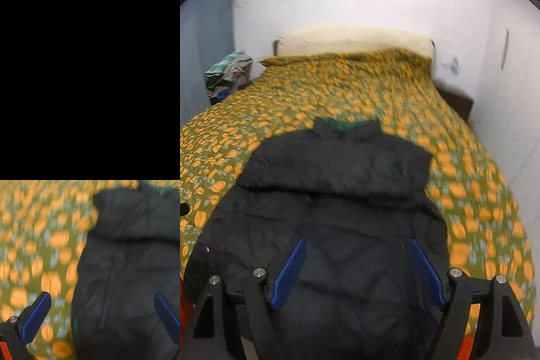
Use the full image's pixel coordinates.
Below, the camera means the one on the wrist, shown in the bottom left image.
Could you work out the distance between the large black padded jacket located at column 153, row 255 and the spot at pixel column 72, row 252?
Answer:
17.9cm
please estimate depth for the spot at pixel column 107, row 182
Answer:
40.1cm
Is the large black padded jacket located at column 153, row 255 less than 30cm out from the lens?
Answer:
yes
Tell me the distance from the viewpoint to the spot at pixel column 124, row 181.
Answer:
40.7cm
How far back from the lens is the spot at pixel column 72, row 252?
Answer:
27.2cm
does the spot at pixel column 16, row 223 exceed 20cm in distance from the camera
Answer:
yes
